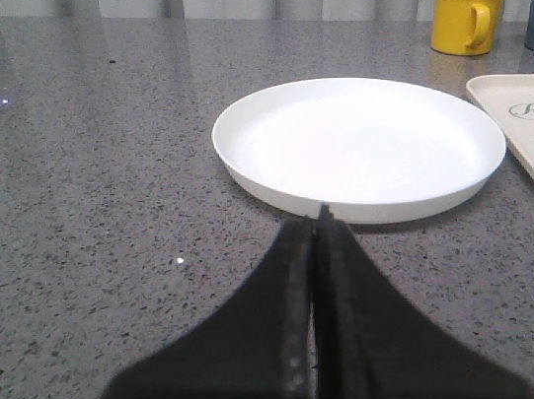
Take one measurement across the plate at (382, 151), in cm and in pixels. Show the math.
Physical span ~ 17.0 cm
Edge pixels: (216, 150), (504, 150)
Apparent span = 504 - 216 = 288 px
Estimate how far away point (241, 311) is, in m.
0.077
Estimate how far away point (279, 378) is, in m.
0.058
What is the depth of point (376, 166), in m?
0.304
